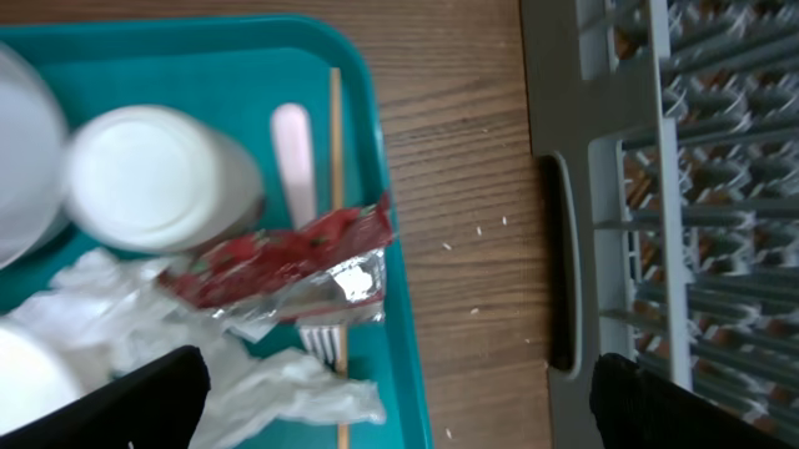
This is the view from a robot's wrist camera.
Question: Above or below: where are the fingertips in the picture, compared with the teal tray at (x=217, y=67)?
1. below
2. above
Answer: 1

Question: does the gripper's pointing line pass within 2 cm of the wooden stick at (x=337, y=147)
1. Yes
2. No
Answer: 2

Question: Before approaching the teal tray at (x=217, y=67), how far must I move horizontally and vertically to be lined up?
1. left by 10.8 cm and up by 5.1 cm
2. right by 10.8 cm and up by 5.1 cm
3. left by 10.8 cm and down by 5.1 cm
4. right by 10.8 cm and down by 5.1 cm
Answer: 1

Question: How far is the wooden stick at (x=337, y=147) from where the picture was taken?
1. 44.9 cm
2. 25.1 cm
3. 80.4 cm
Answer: 2

